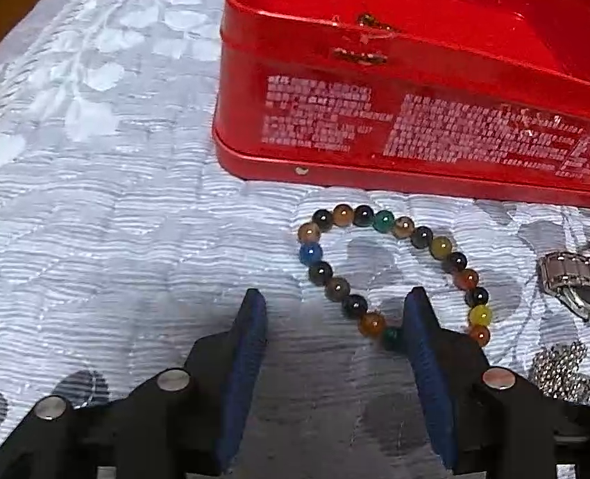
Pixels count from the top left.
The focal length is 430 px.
Prompt: I'd like to know how much farther the surface at (x=190, y=184) is than the surface at (x=51, y=391) from where the camera is. (Unit: mm) Answer in a sentence.
Response: The surface at (x=190, y=184) sits 49 mm further back.

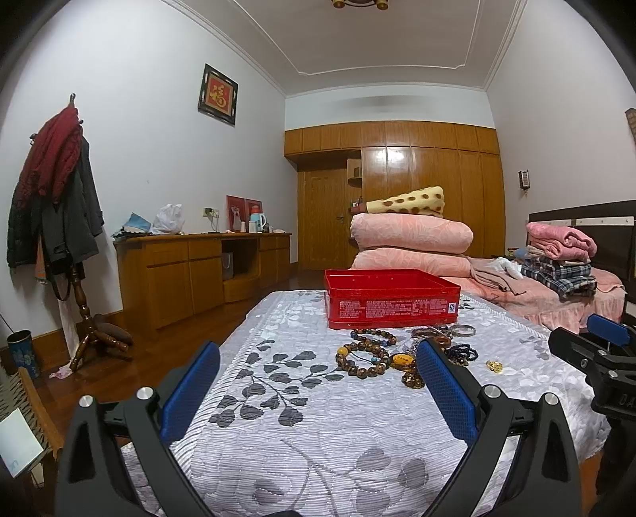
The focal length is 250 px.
Prompt: I'd like to know how much farther the surface at (x=179, y=296) is than the surface at (x=456, y=332) from where the camera is. (Unit: mm) Answer in a sentence.
Response: The surface at (x=179, y=296) sits 1181 mm further back.

